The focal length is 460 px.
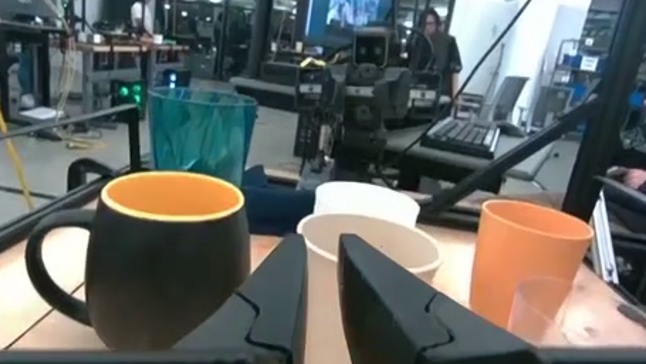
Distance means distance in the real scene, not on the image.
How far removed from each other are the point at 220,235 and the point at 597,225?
0.637 meters

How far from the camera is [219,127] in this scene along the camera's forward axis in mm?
349

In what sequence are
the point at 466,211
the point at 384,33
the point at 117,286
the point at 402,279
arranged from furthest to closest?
the point at 466,211 > the point at 384,33 > the point at 117,286 > the point at 402,279

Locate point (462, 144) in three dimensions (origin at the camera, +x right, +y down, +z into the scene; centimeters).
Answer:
(30.6, -8.4, 105.1)

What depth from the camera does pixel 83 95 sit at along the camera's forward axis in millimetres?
4928

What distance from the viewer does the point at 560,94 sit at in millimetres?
4877

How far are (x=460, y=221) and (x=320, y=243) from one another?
538 millimetres

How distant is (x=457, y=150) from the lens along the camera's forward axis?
3.440 feet

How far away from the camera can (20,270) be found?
0.437 m

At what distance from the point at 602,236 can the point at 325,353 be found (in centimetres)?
59.2

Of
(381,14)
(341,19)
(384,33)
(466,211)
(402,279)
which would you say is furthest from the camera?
(381,14)

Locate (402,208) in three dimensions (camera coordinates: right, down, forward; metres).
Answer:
(0.064, 0.021, 0.384)

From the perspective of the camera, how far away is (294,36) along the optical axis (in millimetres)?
1208

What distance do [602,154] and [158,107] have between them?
665 millimetres

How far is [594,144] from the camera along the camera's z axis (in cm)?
72.9

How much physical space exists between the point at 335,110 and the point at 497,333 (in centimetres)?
52.1

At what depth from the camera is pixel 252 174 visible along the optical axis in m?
0.779

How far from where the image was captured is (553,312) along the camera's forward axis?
311 millimetres

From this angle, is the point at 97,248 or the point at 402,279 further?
the point at 97,248

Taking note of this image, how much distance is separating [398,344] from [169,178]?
10.84 inches

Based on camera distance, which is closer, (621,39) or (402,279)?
(402,279)

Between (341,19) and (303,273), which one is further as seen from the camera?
(341,19)

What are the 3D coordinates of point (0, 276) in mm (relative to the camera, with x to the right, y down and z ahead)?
(-315, 93, 421)
